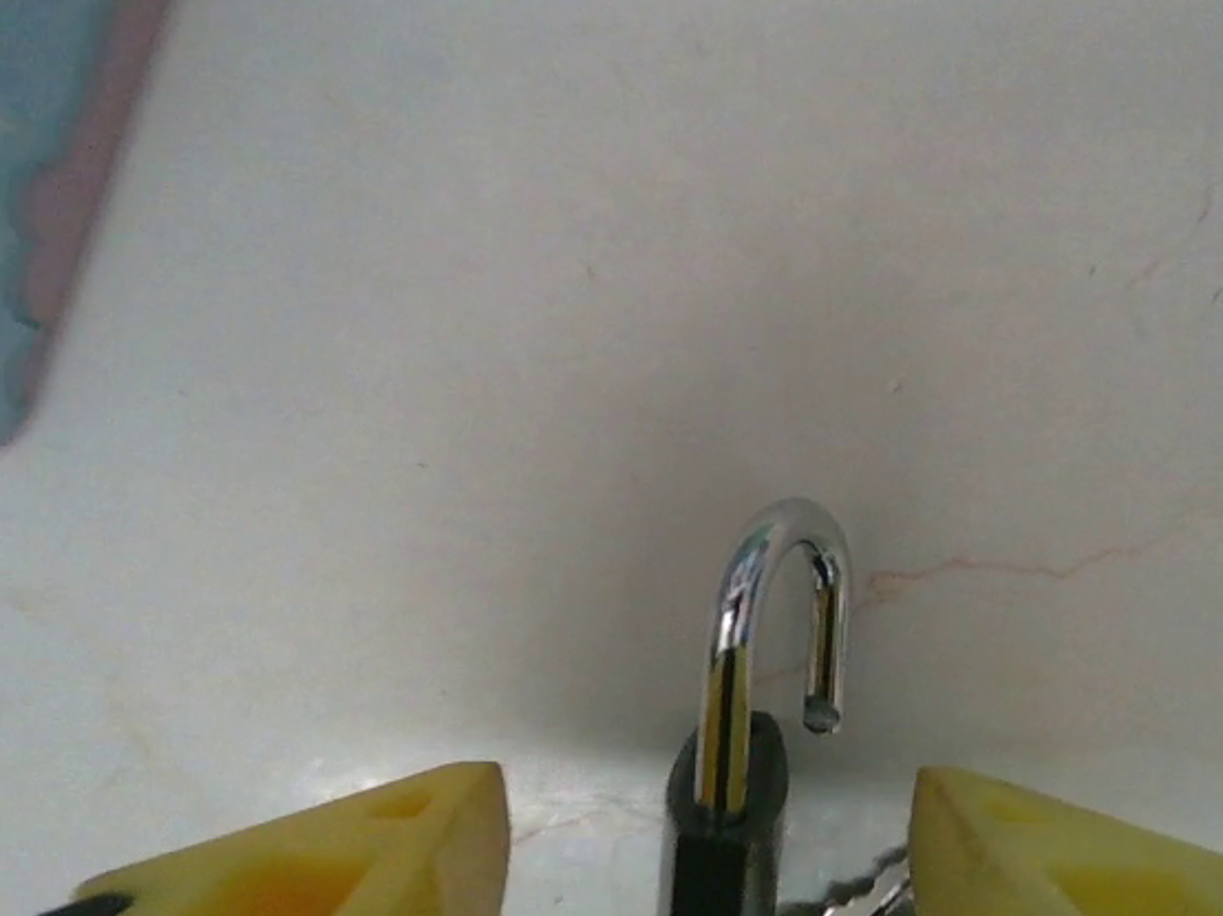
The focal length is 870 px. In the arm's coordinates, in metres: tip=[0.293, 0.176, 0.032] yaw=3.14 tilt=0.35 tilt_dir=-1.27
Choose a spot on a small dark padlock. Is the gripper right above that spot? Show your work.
Small dark padlock: pixel (727, 795)
Spot straight below the gripper: (712, 808)
Error right in the image: about 0.002 m
Error up in the image: about 0.003 m
Image right, in the arm's axes = (cos(yaw), sin(yaw)) = (cos(3.14), sin(3.14)) = (-1.000, 0.002)
Image up, in the arm's axes = (-sin(yaw), cos(yaw)) = (-0.002, -1.000)
Move = error right * image right + error up * image up = 0.002 * (-1.000, 0.002) + 0.003 * (-0.002, -1.000) = (-0.002, -0.003) m
Goal = tip + move = (0.293, 0.176) + (-0.002, -0.003) = (0.291, 0.173) m
Distance to move = sqrt((-0.002)^2 + (-0.003)^2) = 0.004 m
Lined up (within 0.02 m)? 0.004 < 0.02, so yes
